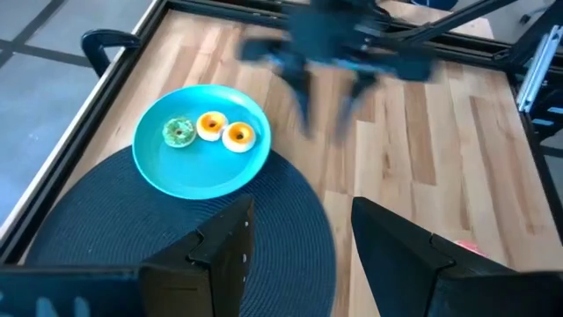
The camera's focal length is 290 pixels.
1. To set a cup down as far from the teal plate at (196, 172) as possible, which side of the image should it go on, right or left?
right
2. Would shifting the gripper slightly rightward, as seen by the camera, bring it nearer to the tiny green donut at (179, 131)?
no
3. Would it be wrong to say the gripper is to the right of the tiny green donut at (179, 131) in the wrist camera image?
no
